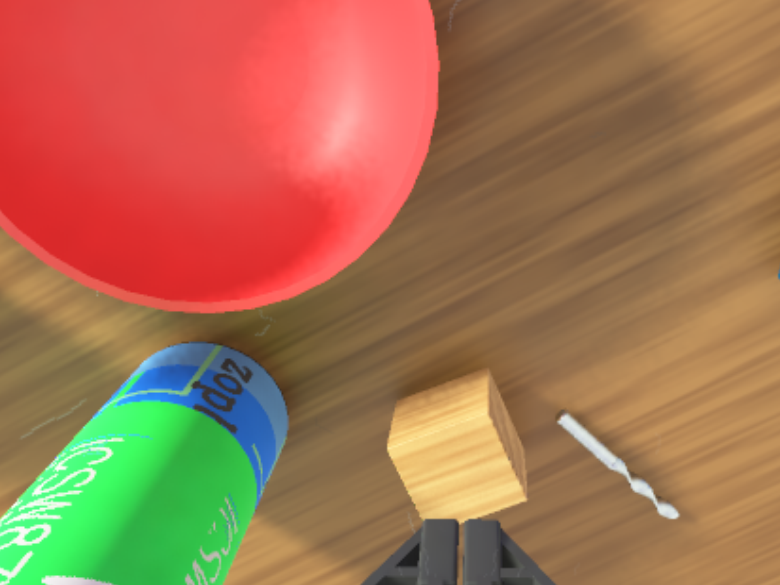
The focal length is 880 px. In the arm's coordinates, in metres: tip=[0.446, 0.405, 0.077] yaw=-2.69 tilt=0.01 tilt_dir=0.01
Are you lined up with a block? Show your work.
Block: pixel (457, 450)
Where the gripper would land: (471, 294)
Error right in the image ≈ -0.003 m
Error up in the image ≈ -0.038 m
Image right, in the arm's axes = (cos(yaw), sin(yaw)) = (cos(-2.69), sin(-2.69)) = (-0.900, -0.436)
Image up, in the arm's axes = (-sin(yaw), cos(yaw)) = (0.436, -0.900)
Move = error right * image right + error up * image up = -0.003 * (-0.900, -0.436) + (-0.038) * (0.436, -0.900) = (-0.014, 0.036) m
New position = tip + move = (0.446, 0.405) + (-0.014, 0.036) = (0.432, 0.441) m
Distance to move = sqrt((-0.014)^2 + 0.036^2) = 0.039 m
Lined up (within 0.02 m)? 0.039 >= 0.02, so no
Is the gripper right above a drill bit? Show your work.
Drill bit: pixel (612, 461)
Where the gripper would land: (471, 294)
Error right in the image ≈ 0.049 m
Error up in the image ≈ -0.056 m
Image right, in the arm's axes = (cos(yaw), sin(yaw)) = (cos(-2.69), sin(-2.69)) = (-0.900, -0.436)
Image up, in the arm's axes = (-sin(yaw), cos(yaw)) = (0.436, -0.900)
Move = error right * image right + error up * image up = 0.049 * (-0.900, -0.436) + (-0.056) * (0.436, -0.900) = (-0.069, 0.029) m
New position = tip + move = (0.446, 0.405) + (-0.069, 0.029) = (0.377, 0.434) m
Distance to move = sqrt((-0.069)^2 + 0.029^2) = 0.075 m
Lined up (within 0.02 m)? 0.075 >= 0.02, so no
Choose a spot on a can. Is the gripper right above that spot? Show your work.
Can: pixel (99, 568)
Where the gripper would land: (471, 294)
Error right in the image ≈ -0.072 m
Error up in the image ≈ -0.021 m
Image right, in the arm's axes = (cos(yaw), sin(yaw)) = (cos(-2.69), sin(-2.69)) = (-0.900, -0.436)
Image up, in the arm's axes = (-sin(yaw), cos(yaw)) = (0.436, -0.900)
Move = error right * image right + error up * image up = -0.072 * (-0.900, -0.436) + (-0.021) * (0.436, -0.900) = (0.056, 0.050) m
New position = tip + move = (0.446, 0.405) + (0.056, 0.050) = (0.502, 0.455) m
Distance to move = sqrt(0.056^2 + 0.050^2) = 0.075 m
Lined up (within 0.02 m)? 0.075 >= 0.02, so no
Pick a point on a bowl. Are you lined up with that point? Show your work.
Bowl: pixel (174, 61)
Where the gripper would land: (471, 294)
Error right in the image ≈ -0.086 m
Error up in the image ≈ 0.070 m
Image right, in the arm's axes = (cos(yaw), sin(yaw)) = (cos(-2.69), sin(-2.69)) = (-0.900, -0.436)
Image up, in the arm's axes = (-sin(yaw), cos(yaw)) = (0.436, -0.900)
Move = error right * image right + error up * image up = -0.086 * (-0.900, -0.436) + 0.070 * (0.436, -0.900) = (0.108, -0.026) m
New position = tip + move = (0.446, 0.405) + (0.108, -0.026) = (0.554, 0.379) m
Distance to move = sqrt(0.108^2 + (-0.026)^2) = 0.111 m
Lined up (within 0.02 m)? 0.111 >= 0.02, so no
